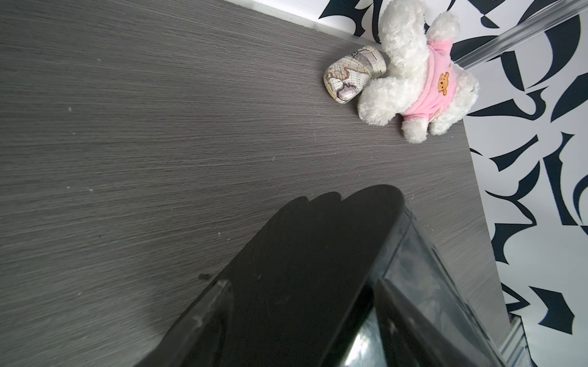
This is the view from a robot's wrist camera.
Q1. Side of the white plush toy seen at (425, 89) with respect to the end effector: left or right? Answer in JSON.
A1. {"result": "right"}

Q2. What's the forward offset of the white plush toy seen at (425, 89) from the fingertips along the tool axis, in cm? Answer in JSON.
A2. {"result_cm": 34.9}

